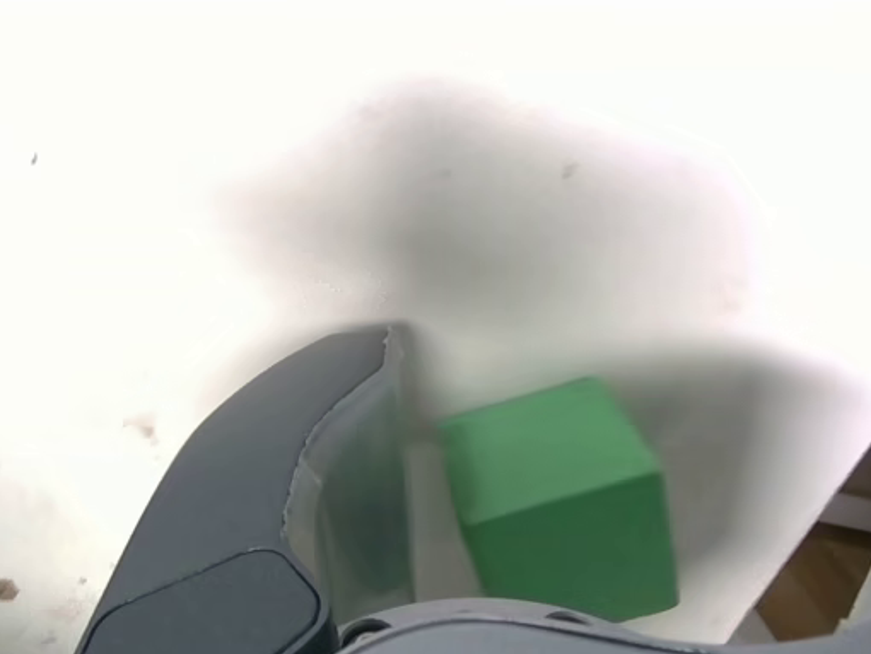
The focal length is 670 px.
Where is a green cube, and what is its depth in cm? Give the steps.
Position in the image: (554, 473)
Endpoints: (464, 534), (661, 485)
Apparent size = sqrt((661 - 464)^2 + (534 - 485)^2) = 203 px
Physical size ≈ 3.9 cm
Distance = focal length * physical size / apparent size = 670 * 3.9 / 203 = 12.9 cm
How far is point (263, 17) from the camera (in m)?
0.12
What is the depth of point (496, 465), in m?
0.14
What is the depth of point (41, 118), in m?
0.13
